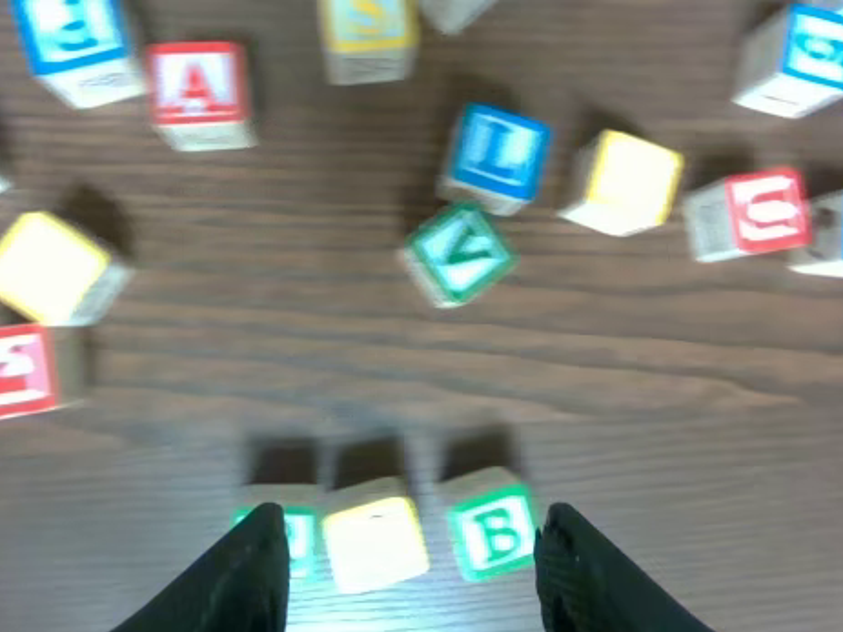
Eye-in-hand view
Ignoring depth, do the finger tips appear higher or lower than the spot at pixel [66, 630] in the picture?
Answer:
Higher
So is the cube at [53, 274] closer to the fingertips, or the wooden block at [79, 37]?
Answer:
The cube
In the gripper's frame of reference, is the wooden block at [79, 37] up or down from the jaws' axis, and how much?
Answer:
7.3 cm up
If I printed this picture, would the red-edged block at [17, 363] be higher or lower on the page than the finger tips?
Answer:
Higher
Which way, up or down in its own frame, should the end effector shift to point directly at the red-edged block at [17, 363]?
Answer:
Down
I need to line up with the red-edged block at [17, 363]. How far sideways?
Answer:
13.1 cm left
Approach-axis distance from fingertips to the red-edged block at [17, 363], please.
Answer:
About 10.1 cm
